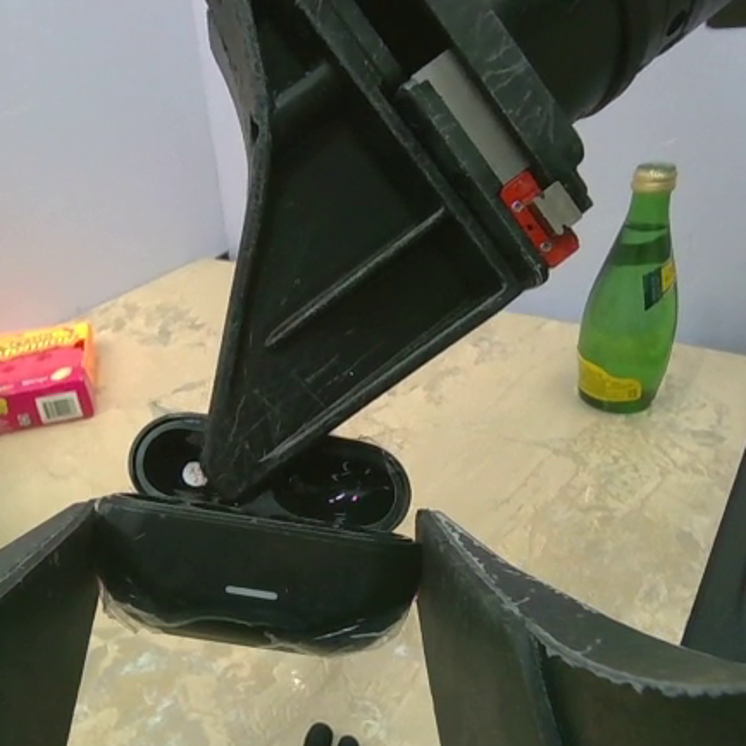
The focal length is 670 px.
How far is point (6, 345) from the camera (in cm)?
66.9
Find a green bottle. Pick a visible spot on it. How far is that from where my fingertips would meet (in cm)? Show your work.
Where the fingertips would meet: at (258, 530), depth ≈ 14.8 cm
Green bottle: at (631, 317), depth ≈ 49.6 cm
Forward = object depth − fingertip depth = 49.6 − 14.8 = 34.8 cm
Right of the fingertips ≈ 25.8 cm
Down from the fingertips ≈ -10.0 cm
Distance = √(forward² + right² + down²) = √(34.8² + 25.8² + (-10.0)²) = 44.5 cm
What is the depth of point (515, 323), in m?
0.698
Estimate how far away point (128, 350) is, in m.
0.727
